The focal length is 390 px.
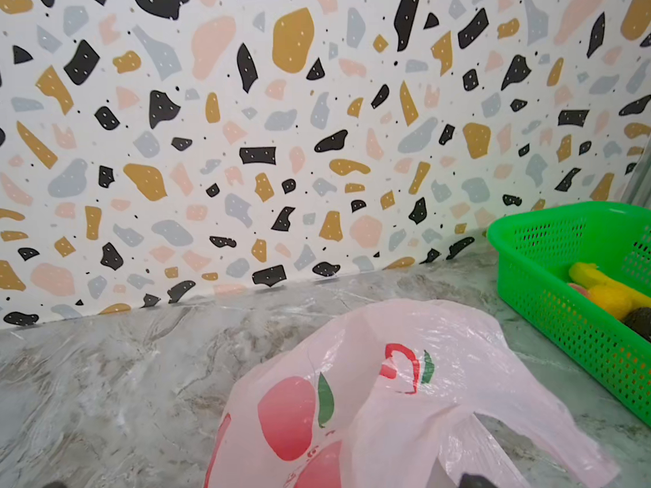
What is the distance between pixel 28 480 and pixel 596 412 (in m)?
0.616

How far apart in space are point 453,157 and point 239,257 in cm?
36.8

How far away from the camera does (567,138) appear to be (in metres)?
0.707

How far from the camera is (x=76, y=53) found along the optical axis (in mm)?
425

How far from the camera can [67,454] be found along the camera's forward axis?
1.187ft

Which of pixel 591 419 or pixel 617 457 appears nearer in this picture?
pixel 617 457

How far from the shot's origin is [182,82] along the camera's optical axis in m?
0.478

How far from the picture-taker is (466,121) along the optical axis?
63.5 cm

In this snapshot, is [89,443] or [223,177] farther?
[223,177]

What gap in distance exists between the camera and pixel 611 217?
66.6cm

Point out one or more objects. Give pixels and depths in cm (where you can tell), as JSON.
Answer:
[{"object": "bag", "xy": [349, 459]}, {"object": "green basket", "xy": [559, 304], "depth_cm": 50.5}]

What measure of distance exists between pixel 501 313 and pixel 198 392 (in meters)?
0.437

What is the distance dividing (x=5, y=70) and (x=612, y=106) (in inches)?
33.51

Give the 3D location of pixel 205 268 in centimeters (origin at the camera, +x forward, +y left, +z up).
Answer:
(60.2, 19.8, -3.9)

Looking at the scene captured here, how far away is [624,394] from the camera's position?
1.510 ft

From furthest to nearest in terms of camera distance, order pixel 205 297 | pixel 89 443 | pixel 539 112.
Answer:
pixel 539 112 > pixel 205 297 > pixel 89 443

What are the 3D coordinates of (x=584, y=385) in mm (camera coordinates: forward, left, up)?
(497, -301, -160)

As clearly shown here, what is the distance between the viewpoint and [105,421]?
399 mm
